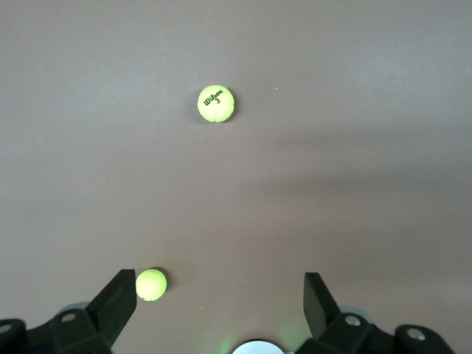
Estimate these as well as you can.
width of the tennis ball at x=215, y=103 (m):
0.066
the tennis ball at x=215, y=103 observed depth (m):
0.515
